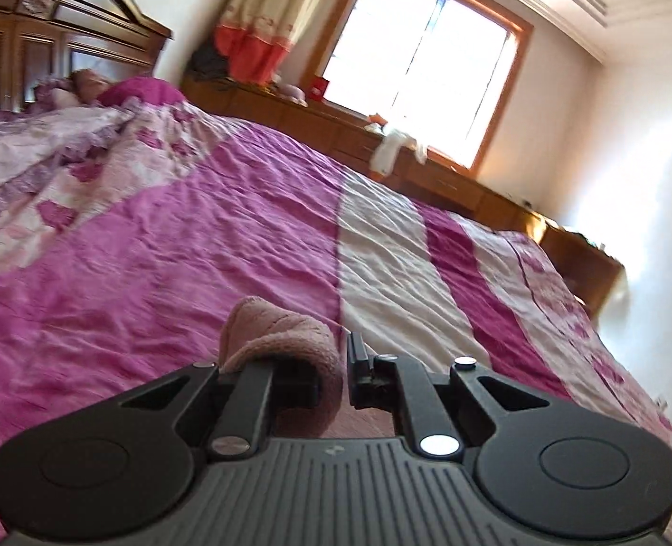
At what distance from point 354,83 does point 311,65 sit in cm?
38.6

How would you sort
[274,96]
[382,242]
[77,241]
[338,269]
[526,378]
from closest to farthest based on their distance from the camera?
[77,241] < [526,378] < [338,269] < [382,242] < [274,96]

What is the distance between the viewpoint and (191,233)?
1.925 ft

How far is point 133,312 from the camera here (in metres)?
0.355

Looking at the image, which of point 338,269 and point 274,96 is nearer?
point 338,269

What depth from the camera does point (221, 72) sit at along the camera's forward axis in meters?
2.051

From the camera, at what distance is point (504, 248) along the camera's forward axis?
120.5 cm

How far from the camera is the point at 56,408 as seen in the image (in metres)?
0.205

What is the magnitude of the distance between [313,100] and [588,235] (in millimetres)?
2334

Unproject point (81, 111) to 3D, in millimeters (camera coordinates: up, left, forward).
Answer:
(401, 650, 662)

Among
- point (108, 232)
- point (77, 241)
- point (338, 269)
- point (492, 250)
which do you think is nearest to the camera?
point (77, 241)

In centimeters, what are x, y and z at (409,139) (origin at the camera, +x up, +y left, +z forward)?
(89.3, -49.5, 223.5)

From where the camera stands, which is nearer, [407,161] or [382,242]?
[382,242]

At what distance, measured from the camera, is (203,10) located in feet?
5.865

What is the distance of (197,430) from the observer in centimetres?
7.3

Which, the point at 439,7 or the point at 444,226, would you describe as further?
the point at 439,7

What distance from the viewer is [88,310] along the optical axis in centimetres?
31.9

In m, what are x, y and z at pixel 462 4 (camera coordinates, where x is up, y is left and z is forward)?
(2.272, -1.084, 2.247)

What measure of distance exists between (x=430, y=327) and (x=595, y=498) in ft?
1.919

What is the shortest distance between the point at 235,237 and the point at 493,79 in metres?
2.882

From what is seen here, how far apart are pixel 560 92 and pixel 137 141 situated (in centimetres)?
326.6

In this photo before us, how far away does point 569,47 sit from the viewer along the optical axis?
2.230 metres

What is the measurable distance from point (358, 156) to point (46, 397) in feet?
7.484
